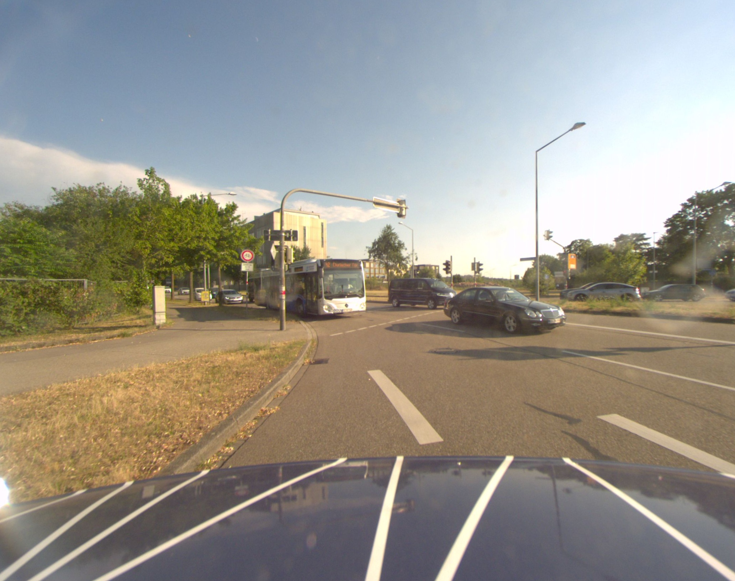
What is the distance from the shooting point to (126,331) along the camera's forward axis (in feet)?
42.7

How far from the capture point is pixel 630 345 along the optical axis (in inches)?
310

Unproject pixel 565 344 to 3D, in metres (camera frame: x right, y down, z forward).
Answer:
(5.49, 1.48, 8.35)

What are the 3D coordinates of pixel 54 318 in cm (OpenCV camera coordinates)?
(-1096, 102, 1280)

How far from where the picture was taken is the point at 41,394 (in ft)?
18.3

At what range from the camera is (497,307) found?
10507 millimetres

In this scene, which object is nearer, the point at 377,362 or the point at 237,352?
the point at 377,362

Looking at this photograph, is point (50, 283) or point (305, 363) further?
point (50, 283)

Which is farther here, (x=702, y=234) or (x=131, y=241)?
(x=702, y=234)

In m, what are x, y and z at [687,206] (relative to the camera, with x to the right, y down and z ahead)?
(63.45, -16.58, 57.44)

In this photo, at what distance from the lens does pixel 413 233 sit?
45.5 m

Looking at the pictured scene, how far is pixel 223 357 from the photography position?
313 inches

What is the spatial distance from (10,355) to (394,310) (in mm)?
15367

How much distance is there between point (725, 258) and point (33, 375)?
87.8 m

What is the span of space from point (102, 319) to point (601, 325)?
23.0 metres

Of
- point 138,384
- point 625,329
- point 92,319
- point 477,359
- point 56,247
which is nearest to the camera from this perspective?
point 138,384

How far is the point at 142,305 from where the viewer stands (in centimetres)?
2101

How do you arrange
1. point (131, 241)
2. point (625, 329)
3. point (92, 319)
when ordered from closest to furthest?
point (625, 329) → point (92, 319) → point (131, 241)

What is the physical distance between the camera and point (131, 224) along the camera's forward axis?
749 inches

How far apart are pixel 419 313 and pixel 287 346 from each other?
34.8ft

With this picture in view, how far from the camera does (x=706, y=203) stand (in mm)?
53219

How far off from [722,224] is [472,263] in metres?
67.5

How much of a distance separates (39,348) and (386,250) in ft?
132
